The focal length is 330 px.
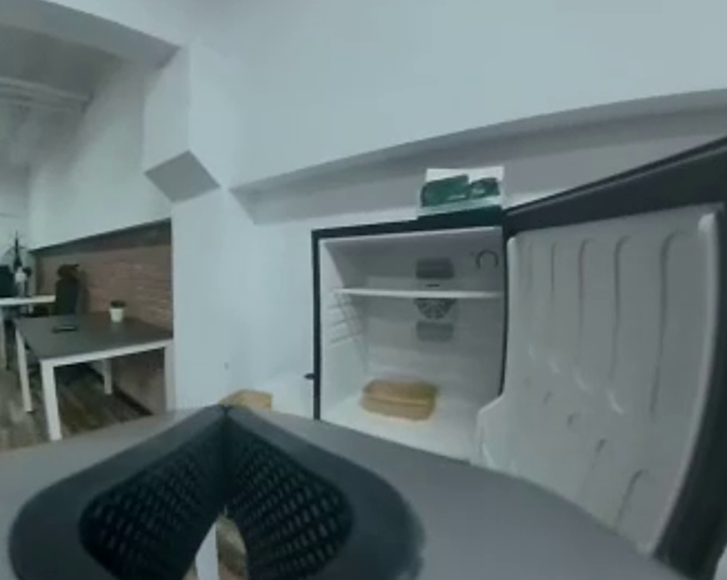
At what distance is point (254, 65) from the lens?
1.120m

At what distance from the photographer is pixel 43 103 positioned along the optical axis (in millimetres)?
2121

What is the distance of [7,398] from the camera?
1814 millimetres

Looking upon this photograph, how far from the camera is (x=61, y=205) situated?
8.805ft

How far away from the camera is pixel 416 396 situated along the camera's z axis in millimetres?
834

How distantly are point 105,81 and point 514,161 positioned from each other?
3201 mm

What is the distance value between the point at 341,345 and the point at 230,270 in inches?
27.56

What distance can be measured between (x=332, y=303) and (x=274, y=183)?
0.692m

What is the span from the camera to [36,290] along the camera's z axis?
3.682 m

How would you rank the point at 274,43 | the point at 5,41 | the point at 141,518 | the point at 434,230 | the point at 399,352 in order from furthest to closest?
the point at 5,41
the point at 274,43
the point at 399,352
the point at 434,230
the point at 141,518

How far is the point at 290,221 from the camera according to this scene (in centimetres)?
131.3

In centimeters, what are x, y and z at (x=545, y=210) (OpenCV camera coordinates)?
(22.6, -9.0, 41.4)

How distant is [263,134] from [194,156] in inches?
11.40

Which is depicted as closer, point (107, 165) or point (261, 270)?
point (261, 270)

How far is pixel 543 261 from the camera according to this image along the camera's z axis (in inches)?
17.08

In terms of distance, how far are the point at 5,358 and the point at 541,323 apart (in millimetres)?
4725

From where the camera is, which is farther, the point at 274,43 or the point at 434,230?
the point at 274,43

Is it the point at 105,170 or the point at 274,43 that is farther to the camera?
the point at 105,170

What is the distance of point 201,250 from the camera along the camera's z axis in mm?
1344

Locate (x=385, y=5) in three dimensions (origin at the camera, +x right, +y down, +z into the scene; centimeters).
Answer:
(13.5, -84.7, 85.8)

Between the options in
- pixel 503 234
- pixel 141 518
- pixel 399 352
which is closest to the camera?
pixel 141 518

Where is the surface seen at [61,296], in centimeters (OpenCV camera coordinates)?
(-315.2, 16.9, 261.8)

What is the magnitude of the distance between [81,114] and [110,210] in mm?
1604
